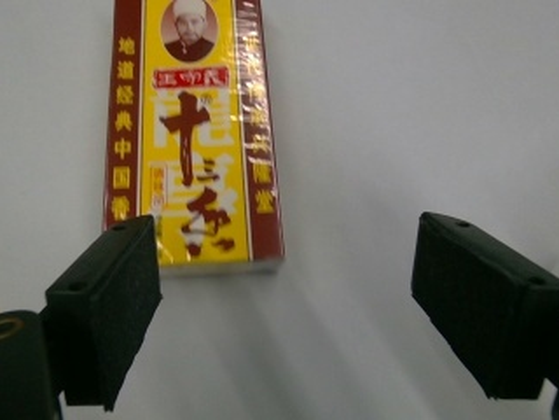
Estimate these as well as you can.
How far is point (227, 100) from the box @ (191, 130) (centimeters)? Round it.

2

What's the z-distance of point (528, 104) from the camera (centimeters)? Round it.

18

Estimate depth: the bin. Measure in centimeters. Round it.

not visible

